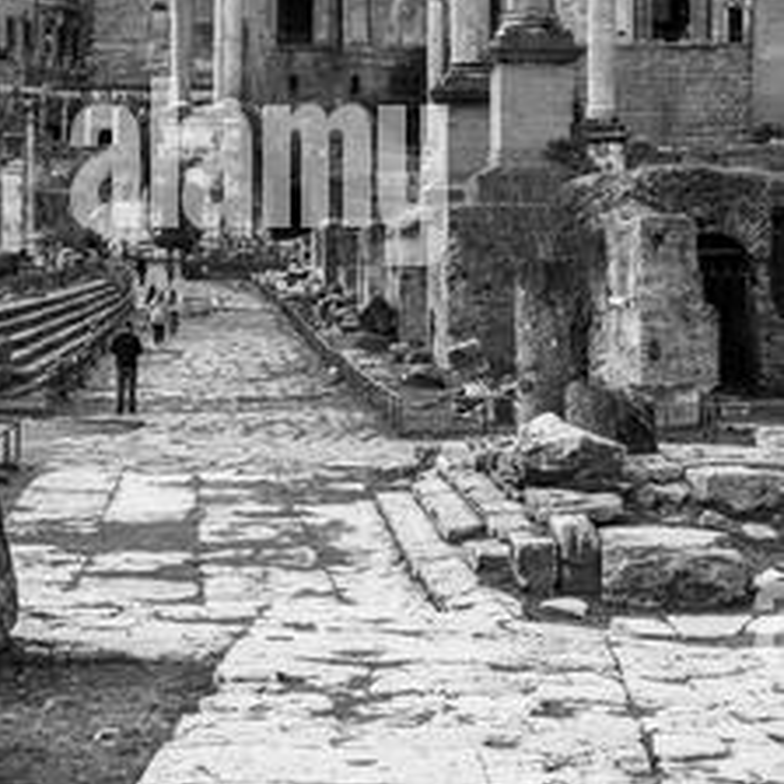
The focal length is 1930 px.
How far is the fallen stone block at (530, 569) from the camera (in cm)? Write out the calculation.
Edge pixels: (533, 532), (533, 598)
Actual size ≈ 33.4 cm
Size in the image = 598 − 532 = 66 px
Depth = focal length × actual size / size in the image = 1930 × 33.4 / 66 = 976.7 cm
